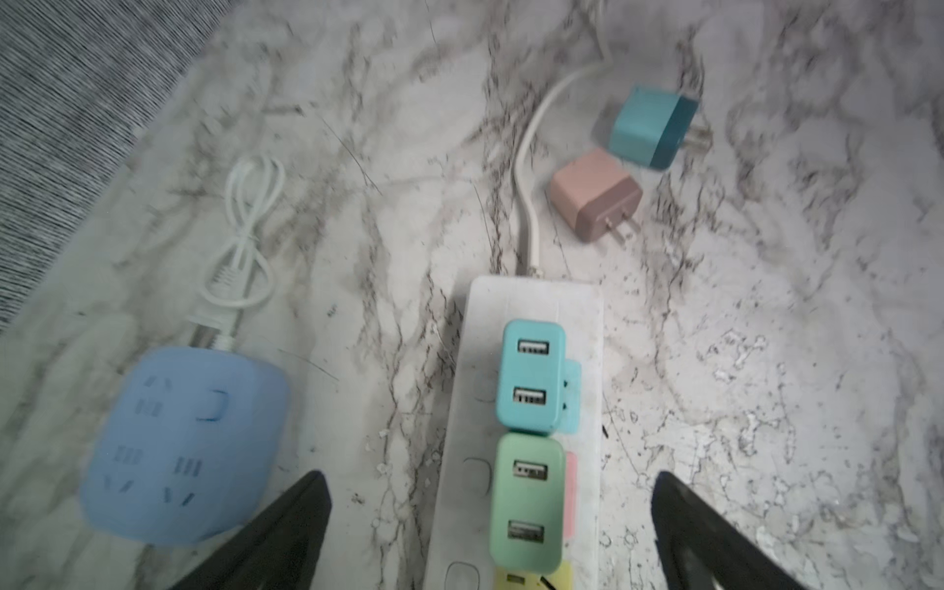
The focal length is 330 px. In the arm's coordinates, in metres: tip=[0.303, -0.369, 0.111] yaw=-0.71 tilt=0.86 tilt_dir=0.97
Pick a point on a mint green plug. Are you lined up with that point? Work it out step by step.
Mint green plug: pixel (526, 535)
Going straight down, the gripper lands at: (491, 478)
Error right in the image: about 0.011 m
Error up in the image: about -0.016 m
Image right, in the arm's axes = (cos(yaw), sin(yaw)) = (cos(-0.71), sin(-0.71)) = (0.758, -0.652)
Image up, in the arm's axes = (-sin(yaw), cos(yaw)) = (0.652, 0.758)
Move = error right * image right + error up * image up = 0.011 * (0.758, -0.652) + (-0.016) * (0.652, 0.758) = (-0.002, -0.019) m
Target = tip + move = (0.303, -0.369) + (-0.002, -0.019) = (0.301, -0.388) m
Length of the move = sqrt((-0.002)^2 + (-0.019)^2) = 0.019 m
Lined up (within 0.02 m)? 0.019 < 0.02, so yes
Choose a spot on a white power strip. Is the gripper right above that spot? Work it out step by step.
White power strip: pixel (503, 298)
Going straight down, the gripper lands at: (491, 478)
Error right in the image: about 0.004 m
Error up in the image: about 0.080 m
Image right, in the arm's axes = (cos(yaw), sin(yaw)) = (cos(-0.71), sin(-0.71)) = (0.758, -0.652)
Image up, in the arm's axes = (-sin(yaw), cos(yaw)) = (0.652, 0.758)
Move = error right * image right + error up * image up = 0.004 * (0.758, -0.652) + 0.080 * (0.652, 0.758) = (0.055, 0.058) m
Target = tip + move = (0.303, -0.369) + (0.055, 0.058) = (0.358, -0.311) m
Length of the move = sqrt(0.055^2 + 0.058^2) = 0.080 m
Lined up (within 0.02 m)? 0.080 >= 0.02, so no
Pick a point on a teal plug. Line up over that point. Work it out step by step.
Teal plug: pixel (650, 128)
Going straight down, the gripper lands at: (491, 478)
Error right in the image: about 0.101 m
Error up in the image: about 0.187 m
Image right, in the arm's axes = (cos(yaw), sin(yaw)) = (cos(-0.71), sin(-0.71)) = (0.758, -0.652)
Image up, in the arm's axes = (-sin(yaw), cos(yaw)) = (0.652, 0.758)
Move = error right * image right + error up * image up = 0.101 * (0.758, -0.652) + 0.187 * (0.652, 0.758) = (0.198, 0.076) m
Target = tip + move = (0.303, -0.369) + (0.198, 0.076) = (0.501, -0.293) m
Length of the move = sqrt(0.198^2 + 0.076^2) = 0.212 m
Lined up before moving (within 0.02 m)? 0.212 >= 0.02, so no
